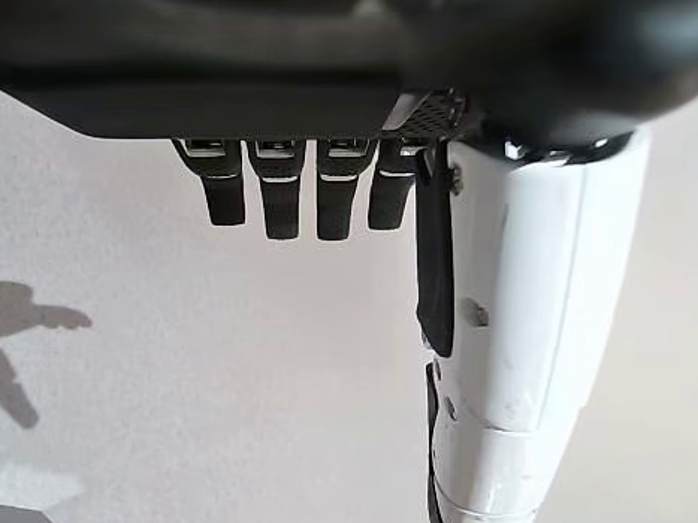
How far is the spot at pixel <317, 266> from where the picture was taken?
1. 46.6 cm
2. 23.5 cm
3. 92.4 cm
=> 3
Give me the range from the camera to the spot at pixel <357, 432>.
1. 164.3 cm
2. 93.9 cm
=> 2
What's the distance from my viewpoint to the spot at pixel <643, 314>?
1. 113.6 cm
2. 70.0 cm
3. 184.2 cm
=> 1
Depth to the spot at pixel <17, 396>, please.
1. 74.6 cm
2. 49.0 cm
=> 2
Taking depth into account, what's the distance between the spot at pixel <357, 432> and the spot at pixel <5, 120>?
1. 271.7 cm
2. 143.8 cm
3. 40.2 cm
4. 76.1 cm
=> 4
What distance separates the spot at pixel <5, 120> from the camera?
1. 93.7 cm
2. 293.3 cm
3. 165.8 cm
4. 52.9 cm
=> 4
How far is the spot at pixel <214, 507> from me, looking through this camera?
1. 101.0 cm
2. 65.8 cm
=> 2
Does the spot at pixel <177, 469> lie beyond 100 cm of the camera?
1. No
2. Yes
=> 1
